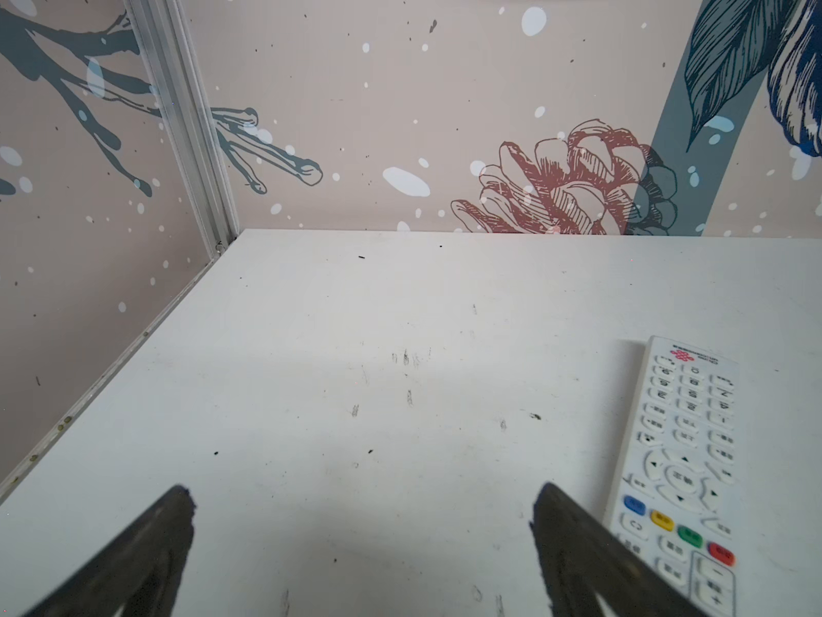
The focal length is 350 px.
Does the remote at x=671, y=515 sit on the left-hand side of the gripper in this picture? (Y/N) N
After going 1 inch forward, am I still short of the remote? (Y/N) Y
In the end effector frame, what up/down move lines me up with the remote (inches)? down: 3.1 inches
